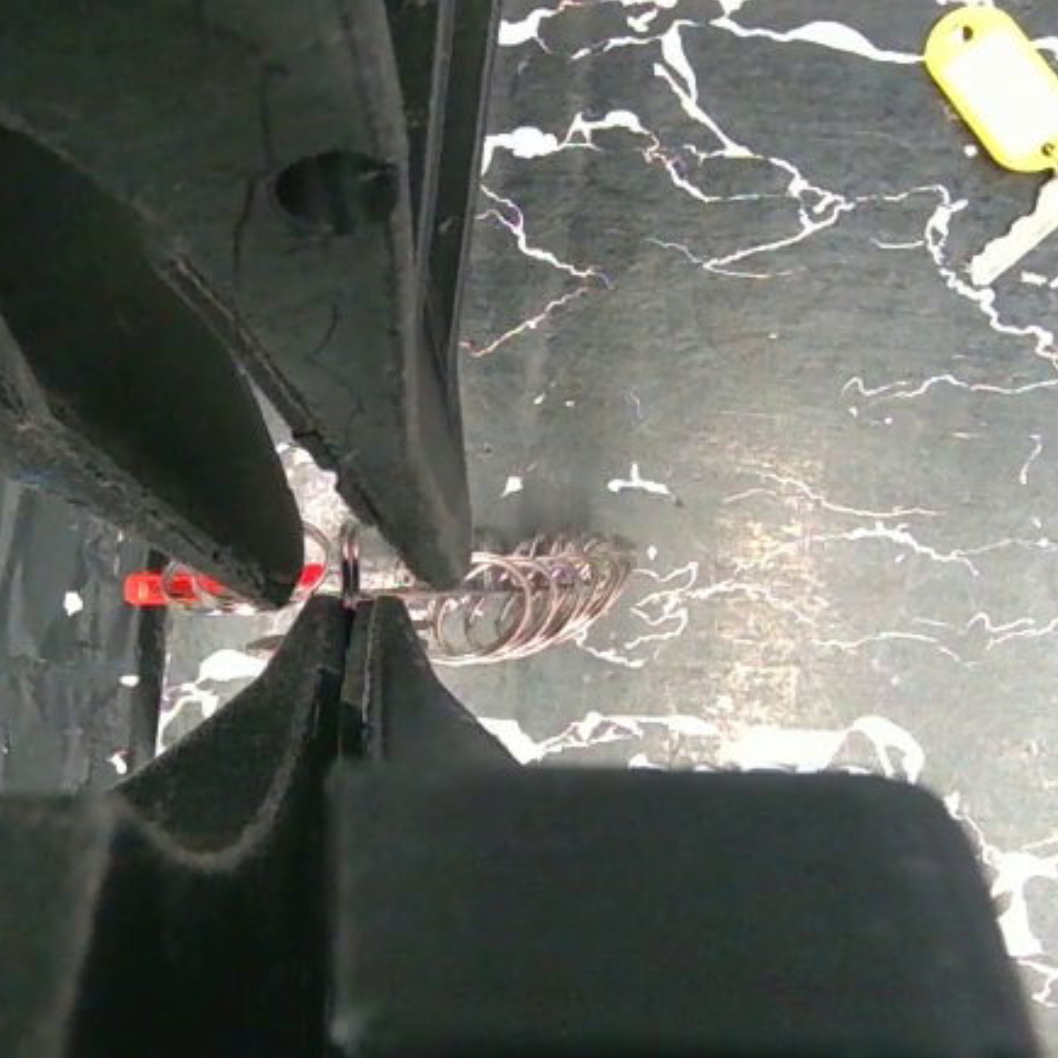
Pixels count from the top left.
<question>The length of the yellow tag is what?
A) 3 cm
B) 5 cm</question>
<answer>B)</answer>
